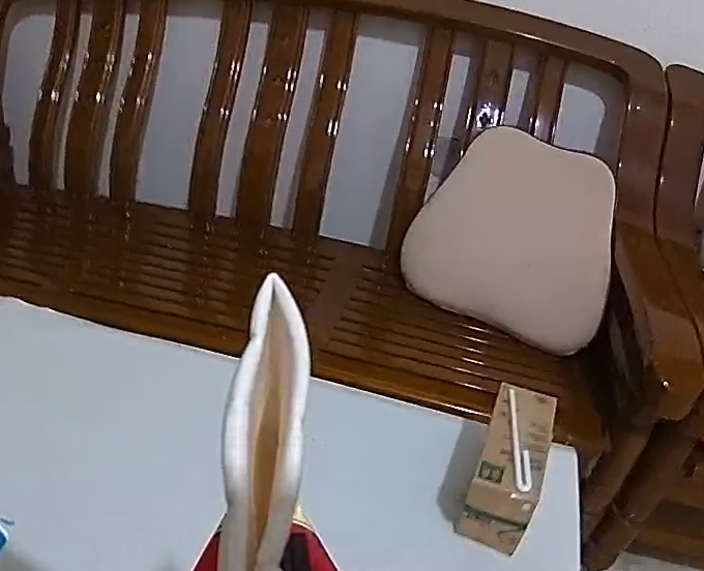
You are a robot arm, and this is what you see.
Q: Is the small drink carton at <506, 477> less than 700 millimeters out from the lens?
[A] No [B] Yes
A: [B]
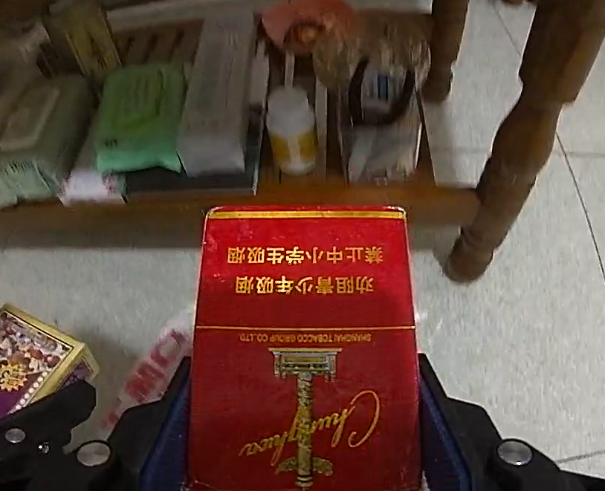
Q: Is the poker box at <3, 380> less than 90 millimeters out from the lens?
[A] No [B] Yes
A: [A]
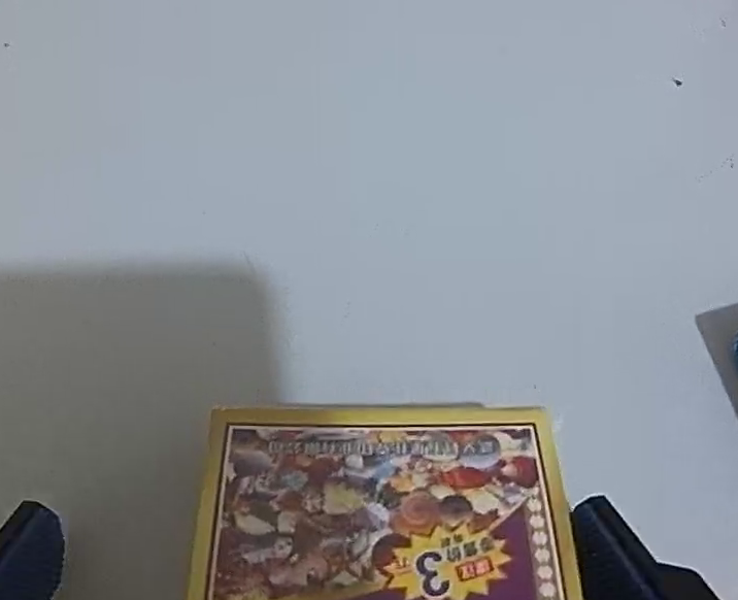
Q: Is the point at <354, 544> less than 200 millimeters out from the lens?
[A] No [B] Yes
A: [B]
